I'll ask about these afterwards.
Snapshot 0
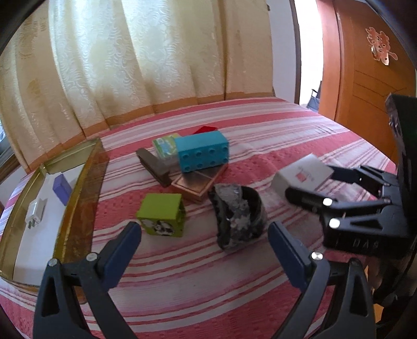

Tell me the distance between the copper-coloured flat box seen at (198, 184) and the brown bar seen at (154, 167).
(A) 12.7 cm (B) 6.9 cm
B
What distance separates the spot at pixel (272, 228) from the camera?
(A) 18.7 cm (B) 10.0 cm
B
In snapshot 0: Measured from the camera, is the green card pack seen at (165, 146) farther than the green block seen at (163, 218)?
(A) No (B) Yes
B
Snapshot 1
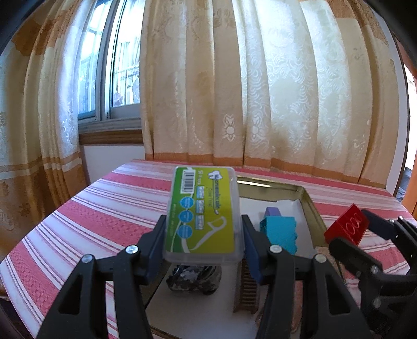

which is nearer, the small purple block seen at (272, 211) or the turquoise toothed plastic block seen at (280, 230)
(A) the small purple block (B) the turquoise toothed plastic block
B
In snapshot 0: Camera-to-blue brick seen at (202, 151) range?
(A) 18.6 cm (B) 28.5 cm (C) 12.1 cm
A
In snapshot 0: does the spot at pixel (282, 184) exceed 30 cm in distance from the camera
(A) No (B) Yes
A
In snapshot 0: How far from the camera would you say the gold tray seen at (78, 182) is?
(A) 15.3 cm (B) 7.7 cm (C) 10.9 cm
A
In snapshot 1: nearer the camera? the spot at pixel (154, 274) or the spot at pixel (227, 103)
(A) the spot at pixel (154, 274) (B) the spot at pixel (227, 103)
A
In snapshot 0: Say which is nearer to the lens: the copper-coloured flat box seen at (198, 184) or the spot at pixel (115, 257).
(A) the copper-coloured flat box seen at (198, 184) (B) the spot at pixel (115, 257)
B
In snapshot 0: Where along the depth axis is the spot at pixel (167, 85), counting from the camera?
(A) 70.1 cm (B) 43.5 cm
B
